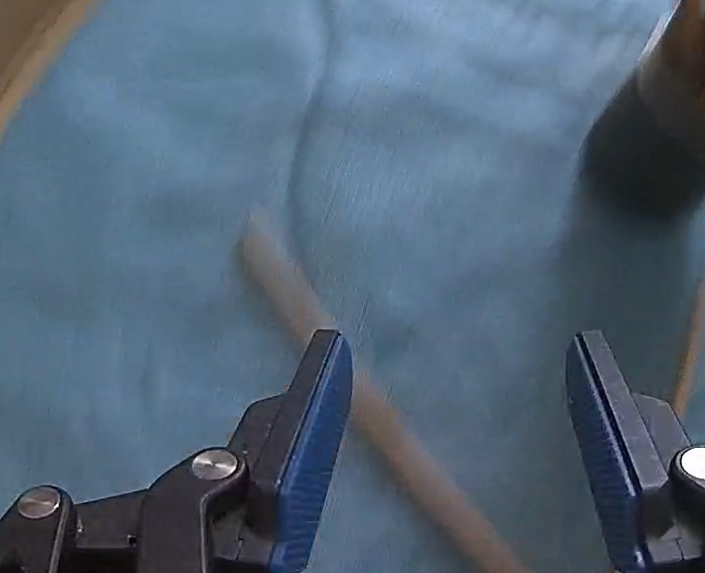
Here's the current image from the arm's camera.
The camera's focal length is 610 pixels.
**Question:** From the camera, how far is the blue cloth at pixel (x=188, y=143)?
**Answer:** 27.7 cm

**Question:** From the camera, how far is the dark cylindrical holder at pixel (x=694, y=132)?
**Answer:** 22.5 cm

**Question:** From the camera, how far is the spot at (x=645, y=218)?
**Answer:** 29.2 cm

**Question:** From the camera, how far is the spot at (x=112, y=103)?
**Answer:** 27.7 cm

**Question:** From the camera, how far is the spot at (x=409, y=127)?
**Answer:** 29.6 cm

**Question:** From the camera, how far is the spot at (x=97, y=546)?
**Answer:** 7.6 cm

